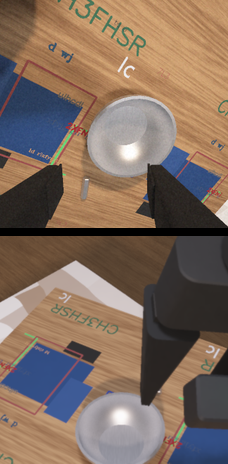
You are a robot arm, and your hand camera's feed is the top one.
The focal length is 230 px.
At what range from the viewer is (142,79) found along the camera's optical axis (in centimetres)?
24.7

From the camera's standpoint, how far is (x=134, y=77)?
24.4 centimetres

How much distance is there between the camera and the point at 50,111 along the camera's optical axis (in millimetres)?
241

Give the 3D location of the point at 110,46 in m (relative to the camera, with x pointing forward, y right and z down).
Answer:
(0.227, -0.003, -0.066)

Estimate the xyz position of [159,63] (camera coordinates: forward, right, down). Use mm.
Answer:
(243, 48, -54)

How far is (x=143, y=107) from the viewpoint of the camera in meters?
0.252

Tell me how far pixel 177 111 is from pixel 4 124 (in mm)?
190

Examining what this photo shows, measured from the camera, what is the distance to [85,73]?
0.232m

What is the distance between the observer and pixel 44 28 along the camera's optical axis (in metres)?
0.210

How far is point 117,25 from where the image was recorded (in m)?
0.220

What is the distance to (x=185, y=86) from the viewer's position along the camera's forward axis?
0.853 feet

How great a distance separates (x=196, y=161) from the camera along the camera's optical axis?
0.309 meters

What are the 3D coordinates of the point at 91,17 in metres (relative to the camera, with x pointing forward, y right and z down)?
(0.213, -0.020, -0.089)
